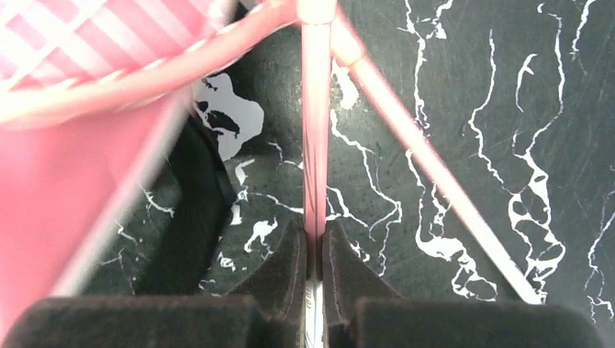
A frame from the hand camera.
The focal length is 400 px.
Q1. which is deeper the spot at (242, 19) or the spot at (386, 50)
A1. The spot at (386, 50).

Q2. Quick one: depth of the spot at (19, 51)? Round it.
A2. About 14 cm.

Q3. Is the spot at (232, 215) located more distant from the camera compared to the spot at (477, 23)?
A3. Yes.

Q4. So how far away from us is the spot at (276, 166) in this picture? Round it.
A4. About 18 cm.

